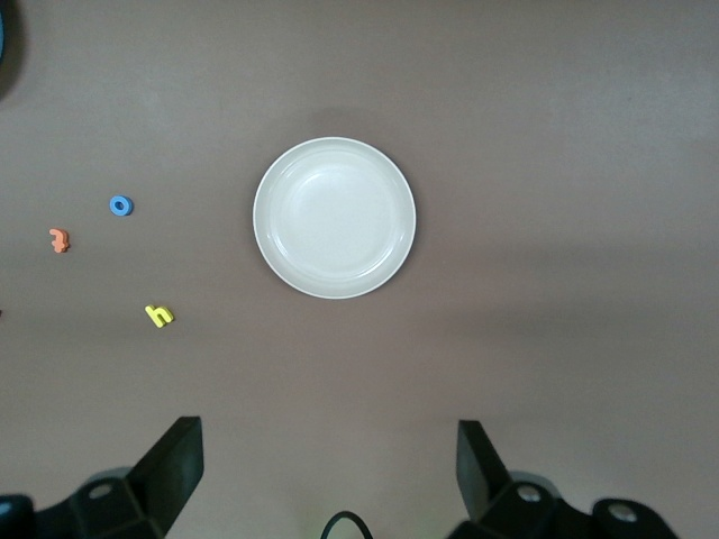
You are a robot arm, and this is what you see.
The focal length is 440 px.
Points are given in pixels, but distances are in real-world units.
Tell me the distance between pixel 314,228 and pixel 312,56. Estimated: 204mm.
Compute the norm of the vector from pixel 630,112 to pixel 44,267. roughly 777mm
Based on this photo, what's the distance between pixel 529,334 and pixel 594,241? Somewhere around 146mm.
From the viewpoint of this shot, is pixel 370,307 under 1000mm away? Yes.
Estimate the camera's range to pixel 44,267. About 582mm.
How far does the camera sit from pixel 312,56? Pixel 312,56 sits about 510mm away.
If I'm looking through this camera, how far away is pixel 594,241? 555mm, roughly.
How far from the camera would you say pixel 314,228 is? 553mm.
